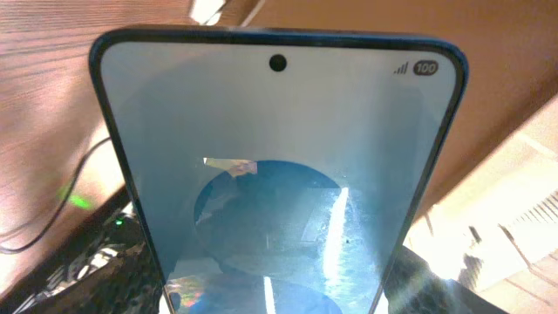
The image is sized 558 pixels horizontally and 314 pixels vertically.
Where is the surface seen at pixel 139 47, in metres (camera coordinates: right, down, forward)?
(-0.029, -0.022, 0.057)

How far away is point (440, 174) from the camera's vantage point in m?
0.878

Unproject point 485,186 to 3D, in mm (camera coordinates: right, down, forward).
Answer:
(1367, 191, 1863)

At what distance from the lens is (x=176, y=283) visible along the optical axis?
9.4 centimetres

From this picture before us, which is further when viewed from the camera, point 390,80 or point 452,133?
point 452,133

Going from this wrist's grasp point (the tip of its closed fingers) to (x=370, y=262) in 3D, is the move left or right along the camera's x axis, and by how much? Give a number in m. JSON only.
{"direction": "right", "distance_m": 0.030}

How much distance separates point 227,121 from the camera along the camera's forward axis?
65 millimetres

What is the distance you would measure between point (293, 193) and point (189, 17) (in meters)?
0.437

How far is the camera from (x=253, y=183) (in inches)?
2.91

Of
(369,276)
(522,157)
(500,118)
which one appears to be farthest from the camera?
(522,157)

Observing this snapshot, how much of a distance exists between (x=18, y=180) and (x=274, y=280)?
307mm

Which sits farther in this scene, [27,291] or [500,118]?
[500,118]

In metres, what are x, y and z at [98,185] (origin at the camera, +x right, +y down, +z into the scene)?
(-0.280, 0.043, 0.433)

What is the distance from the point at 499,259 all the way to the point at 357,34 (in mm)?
2376

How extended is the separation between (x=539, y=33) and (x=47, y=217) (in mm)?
1042

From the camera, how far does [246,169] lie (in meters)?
0.072

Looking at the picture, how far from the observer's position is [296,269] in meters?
0.091

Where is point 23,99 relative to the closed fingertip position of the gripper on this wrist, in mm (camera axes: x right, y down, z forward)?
(-207, -80, 132)

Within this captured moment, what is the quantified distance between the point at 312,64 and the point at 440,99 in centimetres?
3.0

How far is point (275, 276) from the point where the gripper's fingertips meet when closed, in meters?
0.006

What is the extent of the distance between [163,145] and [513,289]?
258.9cm

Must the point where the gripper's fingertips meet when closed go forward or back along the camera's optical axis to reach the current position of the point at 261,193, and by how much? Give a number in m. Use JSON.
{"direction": "back", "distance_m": 0.020}

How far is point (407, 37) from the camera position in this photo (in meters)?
0.057

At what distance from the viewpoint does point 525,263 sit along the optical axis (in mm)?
1716

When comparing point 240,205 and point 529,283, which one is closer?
point 240,205

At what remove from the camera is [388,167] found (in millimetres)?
72

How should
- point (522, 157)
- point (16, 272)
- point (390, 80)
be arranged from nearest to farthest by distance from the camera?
point (390, 80), point (16, 272), point (522, 157)
